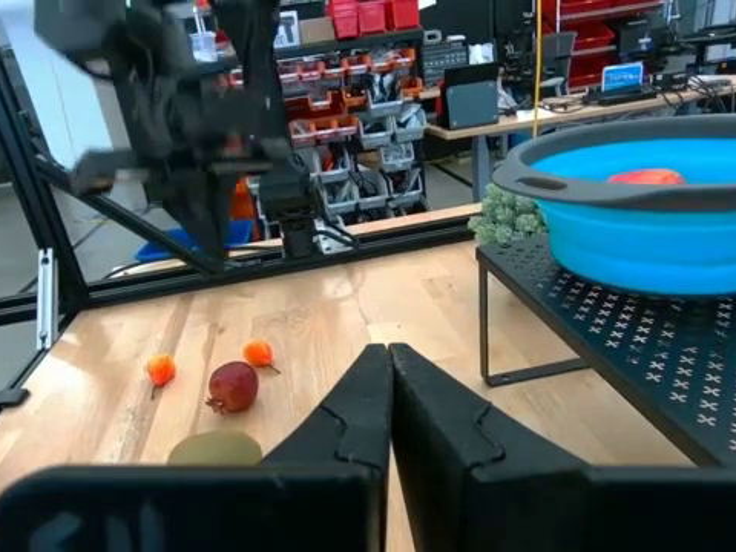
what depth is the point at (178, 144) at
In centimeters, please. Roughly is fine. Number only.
37
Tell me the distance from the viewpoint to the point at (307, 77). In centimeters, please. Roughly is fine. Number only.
225
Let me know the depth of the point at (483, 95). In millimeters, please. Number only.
2308
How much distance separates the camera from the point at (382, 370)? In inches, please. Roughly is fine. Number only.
4
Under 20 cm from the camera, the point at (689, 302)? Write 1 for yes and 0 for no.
0
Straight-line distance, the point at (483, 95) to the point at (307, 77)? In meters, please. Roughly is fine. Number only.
0.82
